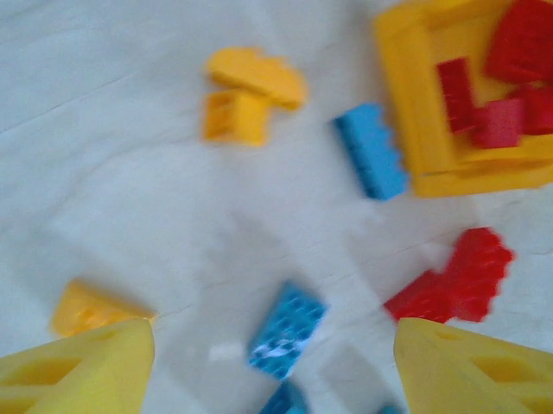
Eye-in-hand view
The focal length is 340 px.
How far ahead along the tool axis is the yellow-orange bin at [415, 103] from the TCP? Approx. 149 millimeters
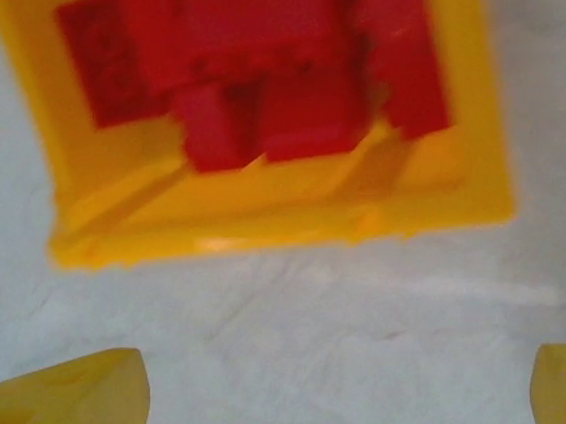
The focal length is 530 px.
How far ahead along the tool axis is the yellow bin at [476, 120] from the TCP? Approx. 38 millimeters
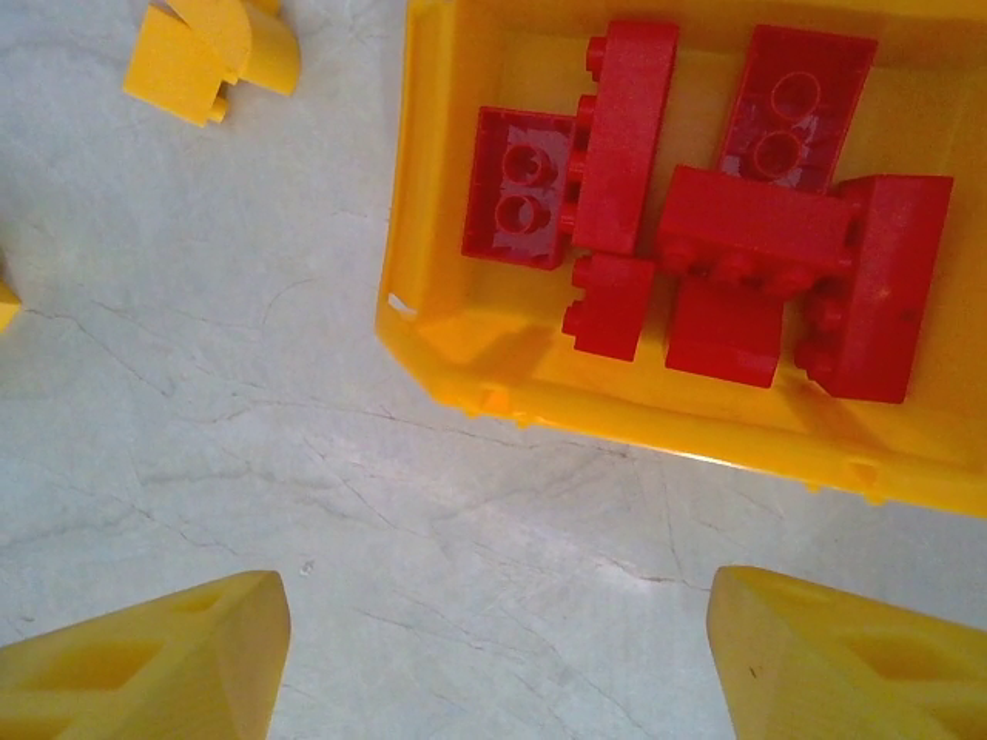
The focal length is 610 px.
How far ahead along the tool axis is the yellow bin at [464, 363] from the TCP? Approx. 86 millimeters
